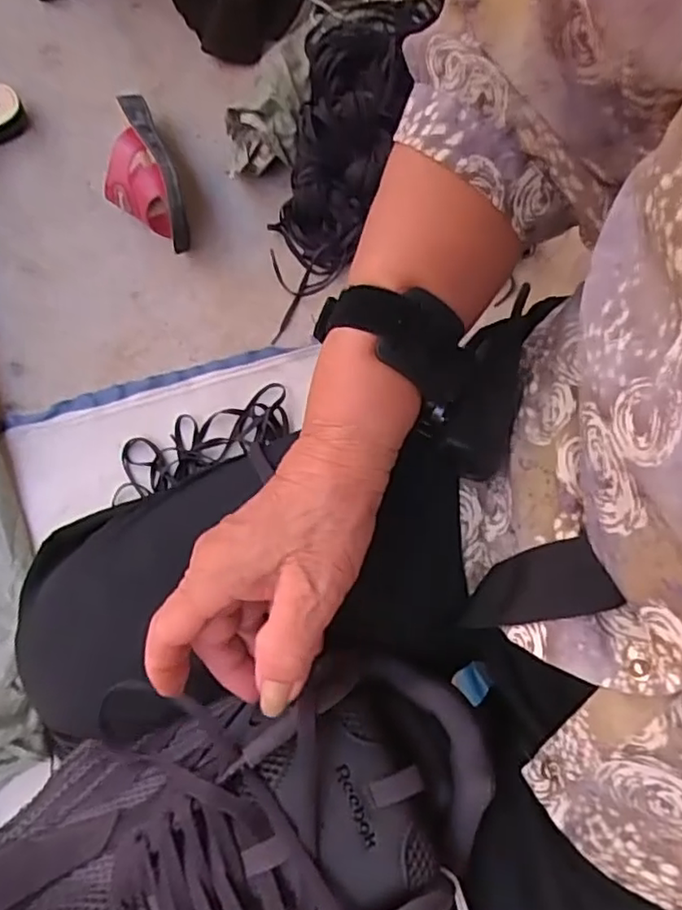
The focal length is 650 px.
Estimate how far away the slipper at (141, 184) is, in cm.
86.7
